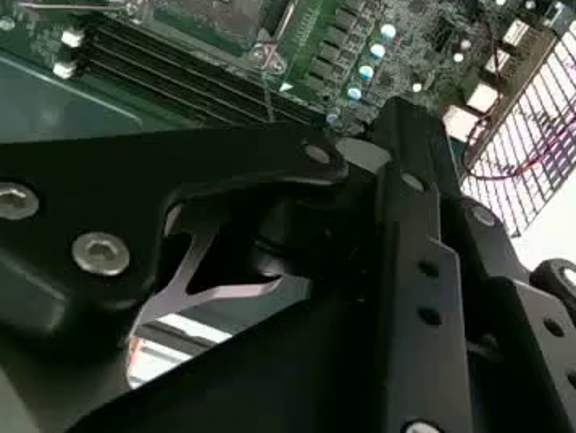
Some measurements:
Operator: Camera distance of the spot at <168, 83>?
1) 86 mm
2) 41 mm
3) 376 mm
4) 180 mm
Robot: 3
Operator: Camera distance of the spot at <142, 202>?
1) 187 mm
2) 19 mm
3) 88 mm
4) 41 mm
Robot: 3
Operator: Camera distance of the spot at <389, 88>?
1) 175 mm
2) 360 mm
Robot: 2
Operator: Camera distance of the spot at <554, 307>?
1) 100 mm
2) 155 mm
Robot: 1
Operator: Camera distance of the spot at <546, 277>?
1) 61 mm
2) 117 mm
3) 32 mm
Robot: 2
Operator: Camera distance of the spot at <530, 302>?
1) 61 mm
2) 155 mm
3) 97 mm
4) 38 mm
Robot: 3
